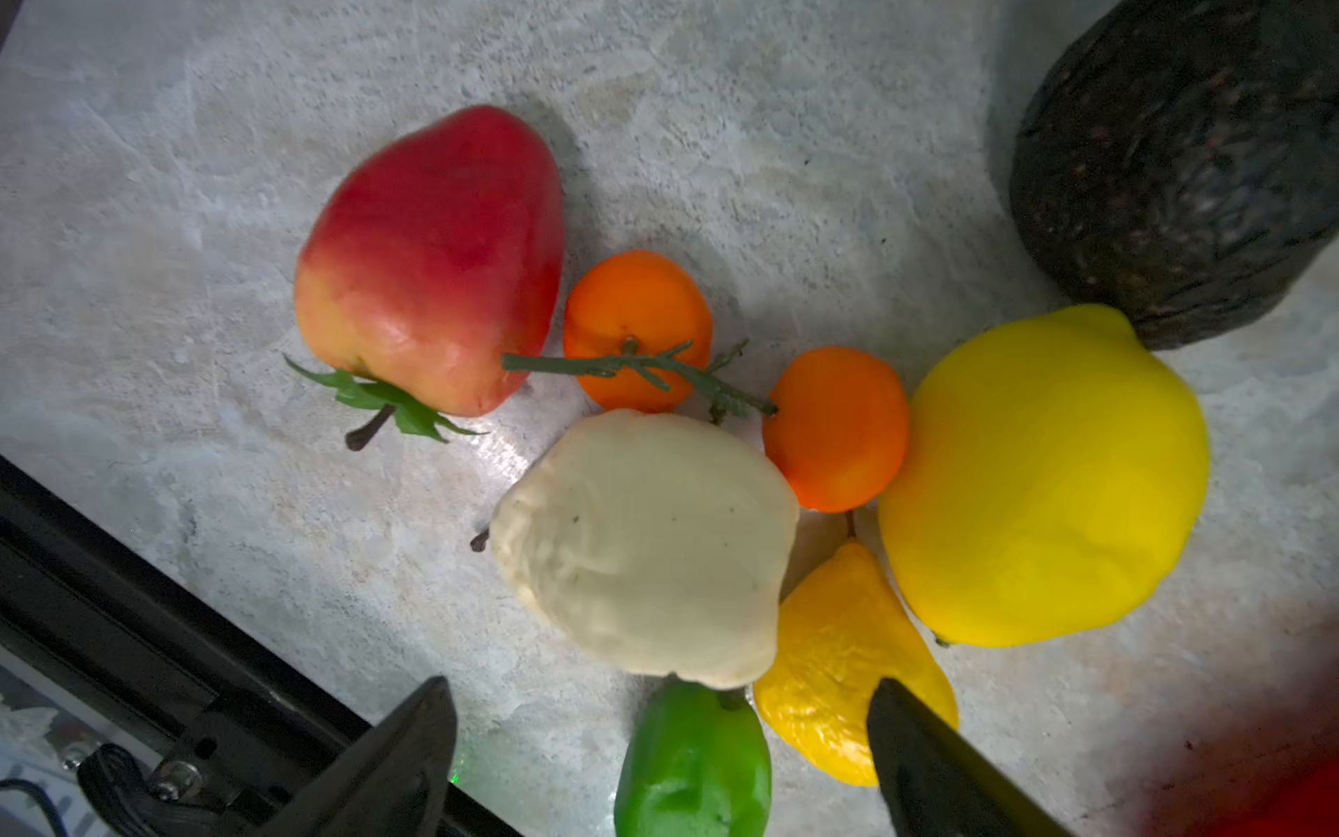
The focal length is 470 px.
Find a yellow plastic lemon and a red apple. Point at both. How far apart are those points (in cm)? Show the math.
Yellow plastic lemon: pixel (1043, 498), depth: about 10.2 cm
Red apple: pixel (429, 263), depth: about 10.2 cm
Difference in the image plane: about 14.2 cm
Depth difference = 10.2 - 10.2 = 0.0 cm
Distance = sqrt(difference in the image plane^2 + depth difference^2) = sqrt(14.2^2 + 0.0^2) = 14.2 cm
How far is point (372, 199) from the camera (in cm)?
10.3
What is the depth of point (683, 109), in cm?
13.6
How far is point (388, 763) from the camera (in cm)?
7.1
